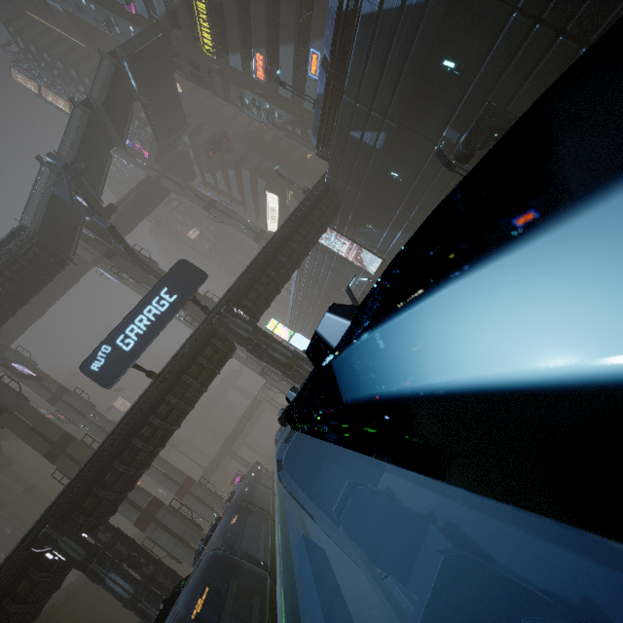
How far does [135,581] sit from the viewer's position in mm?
15195

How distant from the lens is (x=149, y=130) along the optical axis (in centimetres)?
5450

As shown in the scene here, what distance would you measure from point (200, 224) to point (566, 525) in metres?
84.4

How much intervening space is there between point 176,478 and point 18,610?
67.7ft

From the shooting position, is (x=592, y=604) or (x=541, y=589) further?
(x=541, y=589)

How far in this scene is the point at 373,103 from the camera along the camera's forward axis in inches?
682

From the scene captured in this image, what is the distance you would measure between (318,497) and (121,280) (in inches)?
1734

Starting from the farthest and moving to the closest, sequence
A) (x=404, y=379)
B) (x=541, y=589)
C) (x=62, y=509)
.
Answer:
(x=62, y=509) > (x=541, y=589) > (x=404, y=379)

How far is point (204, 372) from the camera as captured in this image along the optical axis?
61.4 ft

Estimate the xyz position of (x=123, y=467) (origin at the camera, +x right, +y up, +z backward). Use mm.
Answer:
(-9845, -8166, -16281)

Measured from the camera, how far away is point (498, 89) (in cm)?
1359

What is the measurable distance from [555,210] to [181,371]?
19.9m

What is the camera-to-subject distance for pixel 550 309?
0.71ft

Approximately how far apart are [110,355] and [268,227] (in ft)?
147

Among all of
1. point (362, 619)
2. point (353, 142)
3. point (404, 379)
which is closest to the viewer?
point (404, 379)

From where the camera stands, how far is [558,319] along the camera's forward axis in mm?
211

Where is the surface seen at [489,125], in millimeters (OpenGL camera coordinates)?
(7766, 8149, -13617)

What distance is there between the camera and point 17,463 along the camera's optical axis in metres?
60.6

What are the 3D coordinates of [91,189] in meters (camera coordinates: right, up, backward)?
(-21.18, 11.73, -29.92)

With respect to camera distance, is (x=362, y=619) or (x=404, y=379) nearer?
(x=404, y=379)

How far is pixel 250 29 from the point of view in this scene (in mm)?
28172

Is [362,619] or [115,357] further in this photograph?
[115,357]

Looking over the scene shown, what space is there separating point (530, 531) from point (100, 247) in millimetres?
37095
